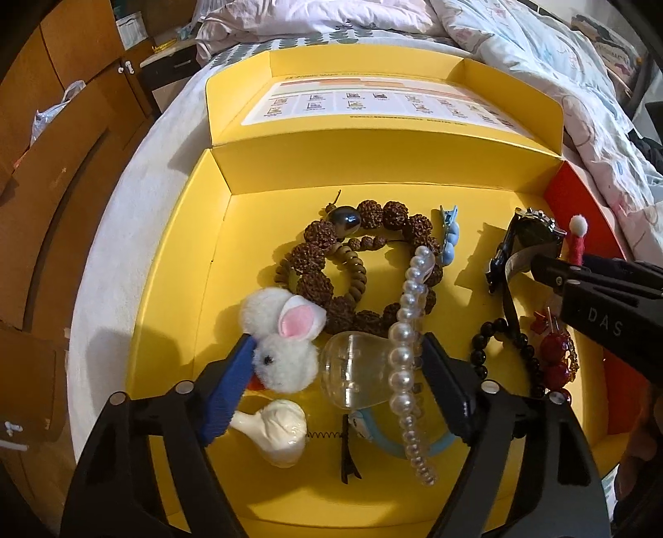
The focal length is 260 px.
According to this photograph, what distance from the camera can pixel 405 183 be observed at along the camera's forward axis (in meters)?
0.203

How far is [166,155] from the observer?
0.769 ft

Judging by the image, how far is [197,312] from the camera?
6.08 inches

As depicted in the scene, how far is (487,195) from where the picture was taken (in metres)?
0.196

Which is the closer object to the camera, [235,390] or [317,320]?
[235,390]

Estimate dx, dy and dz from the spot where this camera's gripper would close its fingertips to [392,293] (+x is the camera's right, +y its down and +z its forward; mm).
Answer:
(37, -20, 24)

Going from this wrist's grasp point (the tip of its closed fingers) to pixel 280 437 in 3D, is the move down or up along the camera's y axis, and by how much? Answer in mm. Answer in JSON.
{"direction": "down", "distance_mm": 39}

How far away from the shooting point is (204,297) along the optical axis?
0.164m

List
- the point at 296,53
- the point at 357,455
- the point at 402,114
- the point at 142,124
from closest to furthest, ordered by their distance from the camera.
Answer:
the point at 357,455
the point at 402,114
the point at 296,53
the point at 142,124

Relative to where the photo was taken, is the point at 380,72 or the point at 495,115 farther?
the point at 380,72

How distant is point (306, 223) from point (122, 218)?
0.209m

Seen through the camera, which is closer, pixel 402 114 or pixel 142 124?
pixel 402 114

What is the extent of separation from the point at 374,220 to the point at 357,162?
0.192ft

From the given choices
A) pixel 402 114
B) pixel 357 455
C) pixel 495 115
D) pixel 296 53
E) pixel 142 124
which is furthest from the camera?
pixel 142 124

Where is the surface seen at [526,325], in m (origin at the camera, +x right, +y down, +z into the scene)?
(0.131, 0.038, 0.135)

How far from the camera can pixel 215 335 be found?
0.491 feet

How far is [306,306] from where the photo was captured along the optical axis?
11.8 cm

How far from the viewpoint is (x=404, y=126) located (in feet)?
0.539

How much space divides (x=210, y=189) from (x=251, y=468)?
0.636 ft

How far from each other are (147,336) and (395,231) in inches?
6.66

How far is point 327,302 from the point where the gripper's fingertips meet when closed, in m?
0.018

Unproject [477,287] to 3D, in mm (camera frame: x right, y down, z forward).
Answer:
(97, 12, 152)

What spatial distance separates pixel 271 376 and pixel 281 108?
8.64 inches

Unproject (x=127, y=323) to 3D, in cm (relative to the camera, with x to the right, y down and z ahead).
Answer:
(-15.9, 4.1, 14.8)

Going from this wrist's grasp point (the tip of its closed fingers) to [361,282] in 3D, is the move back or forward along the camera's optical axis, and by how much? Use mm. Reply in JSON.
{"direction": "forward", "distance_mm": 24}

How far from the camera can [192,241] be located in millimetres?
154

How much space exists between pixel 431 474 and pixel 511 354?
0.091 meters
